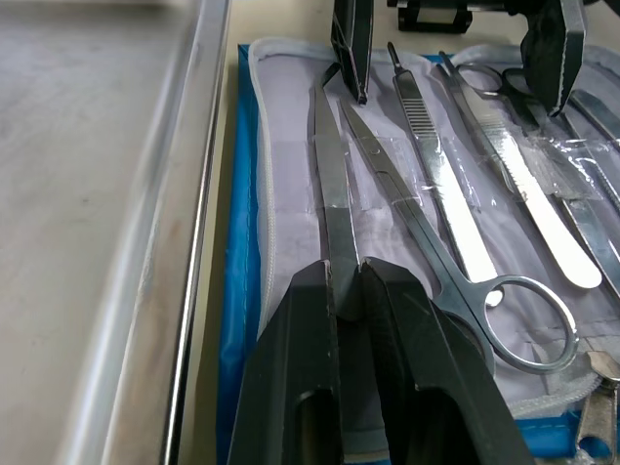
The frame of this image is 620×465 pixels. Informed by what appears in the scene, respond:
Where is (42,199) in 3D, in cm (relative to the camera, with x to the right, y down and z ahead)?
(-9.5, -1.2, 13.5)

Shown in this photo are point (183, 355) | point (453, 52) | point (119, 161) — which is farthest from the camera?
point (453, 52)

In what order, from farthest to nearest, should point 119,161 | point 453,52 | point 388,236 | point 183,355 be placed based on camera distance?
point 453,52 → point 119,161 → point 388,236 → point 183,355

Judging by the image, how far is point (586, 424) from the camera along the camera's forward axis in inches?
3.49

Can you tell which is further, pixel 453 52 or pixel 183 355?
pixel 453 52

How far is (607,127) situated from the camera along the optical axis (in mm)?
153

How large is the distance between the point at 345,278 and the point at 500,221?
2.34 inches

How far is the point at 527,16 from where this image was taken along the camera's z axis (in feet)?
0.56

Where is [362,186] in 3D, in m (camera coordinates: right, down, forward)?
(0.017, -0.015, 0.126)

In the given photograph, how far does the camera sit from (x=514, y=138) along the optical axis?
14.8 centimetres

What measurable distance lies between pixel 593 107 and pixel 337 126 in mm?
111

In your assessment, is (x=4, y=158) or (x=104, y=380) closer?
(x=104, y=380)

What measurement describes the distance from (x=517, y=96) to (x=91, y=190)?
6.94 inches

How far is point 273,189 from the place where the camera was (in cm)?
12.4

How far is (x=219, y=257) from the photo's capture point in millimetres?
114

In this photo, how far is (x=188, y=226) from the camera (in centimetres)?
11.5

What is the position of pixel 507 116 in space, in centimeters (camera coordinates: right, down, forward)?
(8.2, -4.8, 15.7)

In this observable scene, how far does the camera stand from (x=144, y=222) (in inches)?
4.90

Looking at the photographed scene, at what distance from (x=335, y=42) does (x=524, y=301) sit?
0.410 feet

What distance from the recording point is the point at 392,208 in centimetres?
12.1

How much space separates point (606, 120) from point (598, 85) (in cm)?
2.8

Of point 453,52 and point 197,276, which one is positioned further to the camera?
point 453,52

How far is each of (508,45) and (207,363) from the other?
19.6cm
